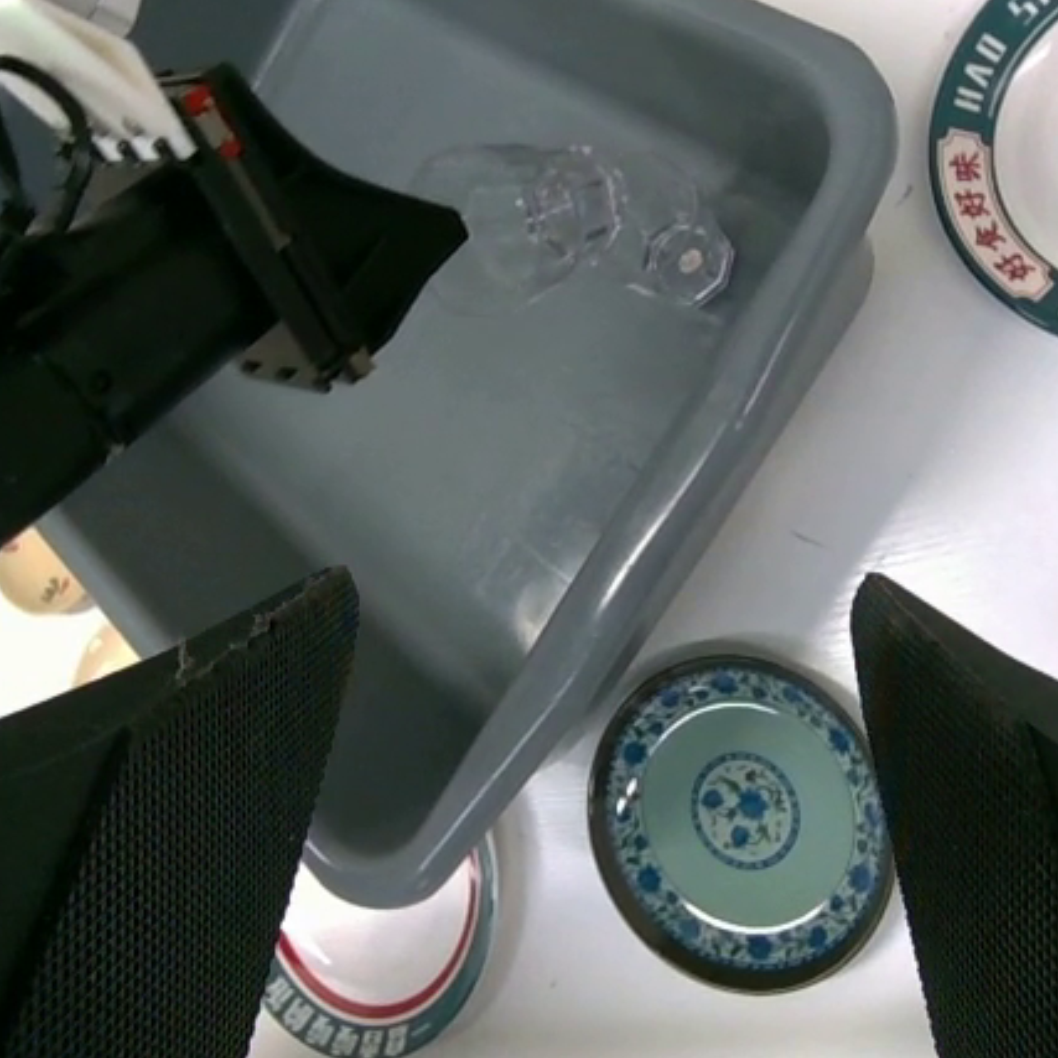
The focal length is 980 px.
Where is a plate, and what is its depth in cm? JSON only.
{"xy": [734, 801], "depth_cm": 46.1}
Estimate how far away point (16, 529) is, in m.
0.243
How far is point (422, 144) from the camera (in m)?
0.586
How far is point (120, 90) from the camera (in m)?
0.237
